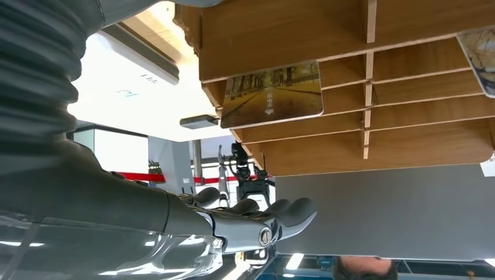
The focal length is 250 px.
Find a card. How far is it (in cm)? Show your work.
Position in the image: (272, 96)
Edges: (223, 103), (320, 88)
Apparent size = sqrt((320 - 223)**2 + (103 - 88)**2) = 98 px
Physical size ~ 5.3 cm
Distance from the camera = focal length * physical size / apparent size = 250 * 5.3 / 98 = 13.5 cm
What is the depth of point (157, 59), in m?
0.26
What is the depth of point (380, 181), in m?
0.33
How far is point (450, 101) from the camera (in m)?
0.18
